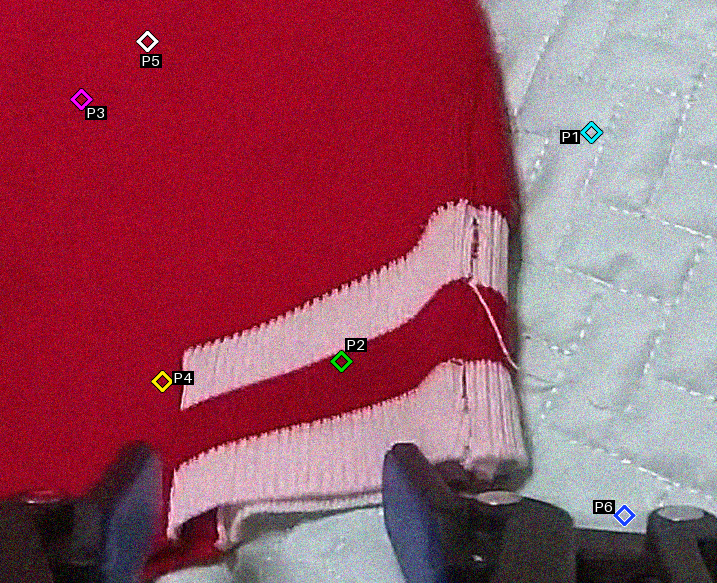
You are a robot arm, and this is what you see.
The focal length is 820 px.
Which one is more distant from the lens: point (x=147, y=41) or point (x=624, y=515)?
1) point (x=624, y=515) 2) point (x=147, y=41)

2

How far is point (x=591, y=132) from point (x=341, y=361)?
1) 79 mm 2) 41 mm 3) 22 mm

1

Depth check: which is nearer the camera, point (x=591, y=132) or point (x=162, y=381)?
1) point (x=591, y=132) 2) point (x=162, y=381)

1

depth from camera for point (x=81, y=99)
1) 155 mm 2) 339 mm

2

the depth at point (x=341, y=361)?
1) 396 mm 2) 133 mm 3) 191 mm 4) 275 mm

3

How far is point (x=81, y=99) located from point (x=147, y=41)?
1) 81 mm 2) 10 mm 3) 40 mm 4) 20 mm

3

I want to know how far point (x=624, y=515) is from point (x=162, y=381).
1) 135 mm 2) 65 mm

1

